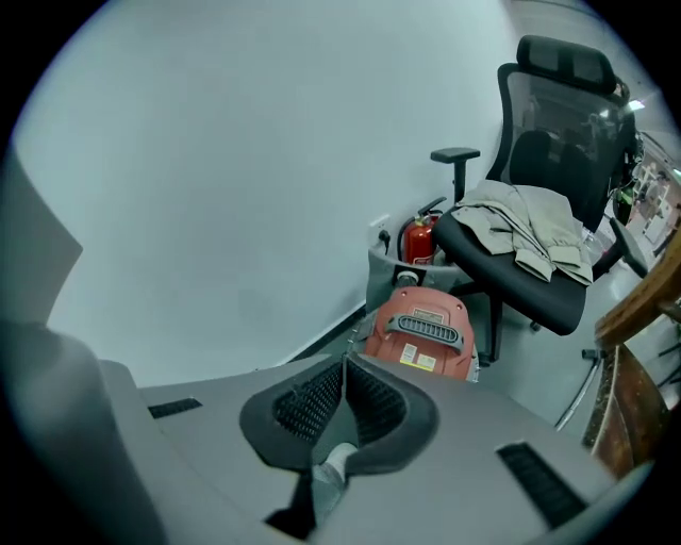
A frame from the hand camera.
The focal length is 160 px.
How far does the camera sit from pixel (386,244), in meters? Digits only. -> 0.584
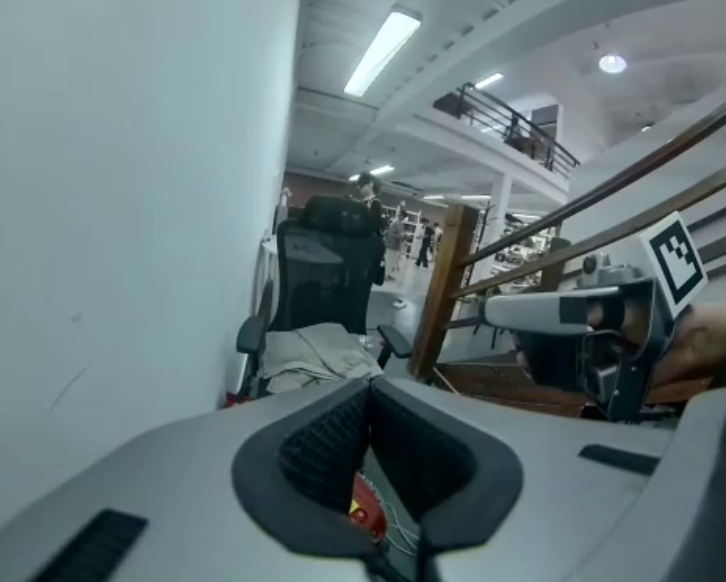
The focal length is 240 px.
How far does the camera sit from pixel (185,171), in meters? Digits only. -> 0.368
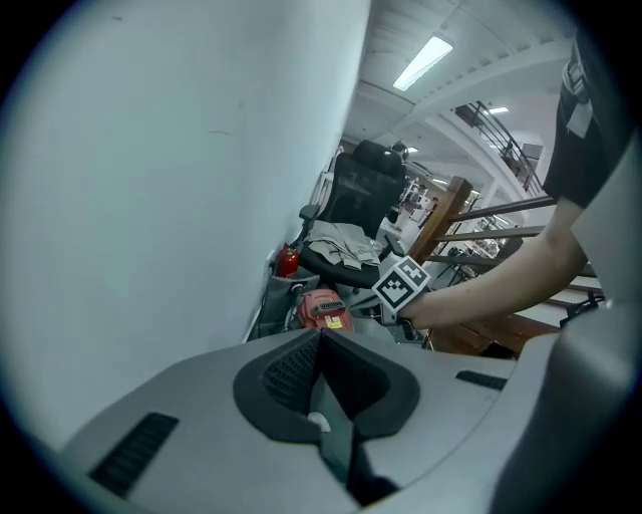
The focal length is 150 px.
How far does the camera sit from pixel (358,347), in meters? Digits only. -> 0.080
